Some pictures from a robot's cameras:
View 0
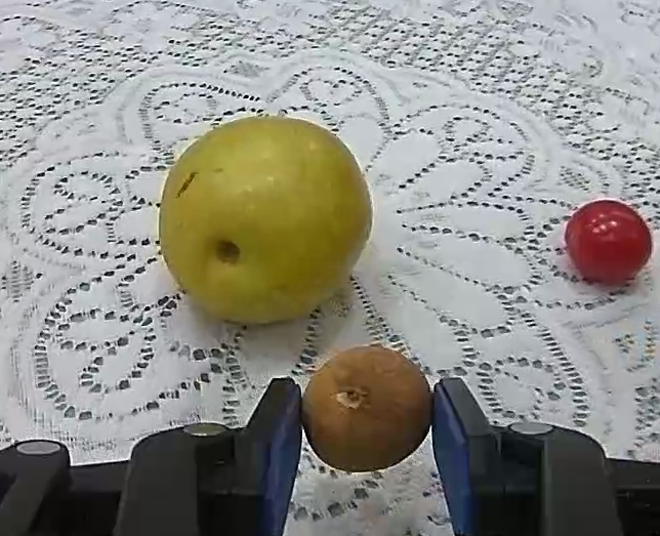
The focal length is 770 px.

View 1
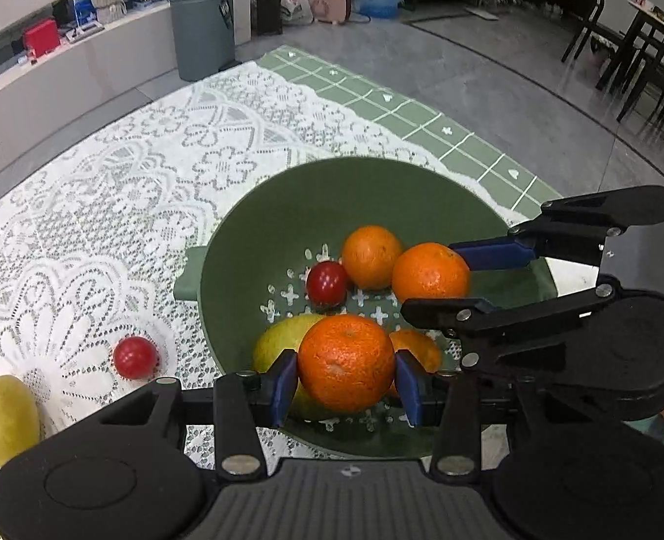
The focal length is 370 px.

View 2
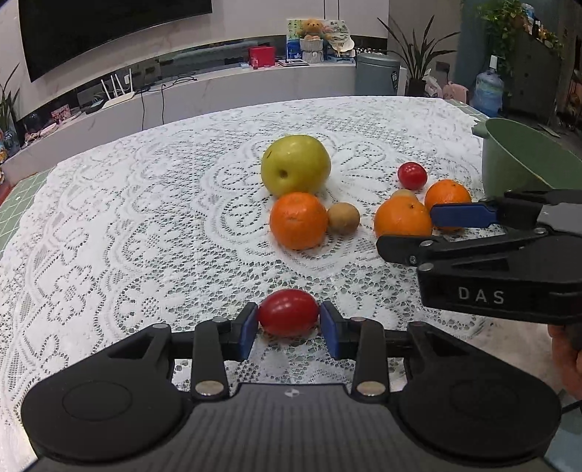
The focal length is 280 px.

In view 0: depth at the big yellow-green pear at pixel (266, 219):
201 millimetres.
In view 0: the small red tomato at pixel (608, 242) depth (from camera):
250 millimetres.
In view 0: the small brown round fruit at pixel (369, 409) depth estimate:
140 millimetres.
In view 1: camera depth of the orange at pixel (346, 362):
134 millimetres.
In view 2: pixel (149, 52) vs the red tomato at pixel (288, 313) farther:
Pixel (149, 52).
